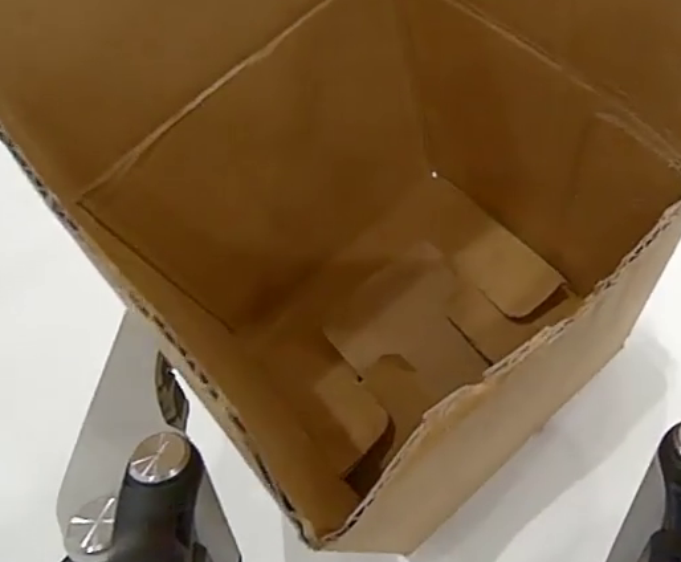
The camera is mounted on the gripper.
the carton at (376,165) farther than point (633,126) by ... 66 mm
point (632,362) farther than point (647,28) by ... 68 mm
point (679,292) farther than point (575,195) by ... 29 mm
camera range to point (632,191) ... 118 mm
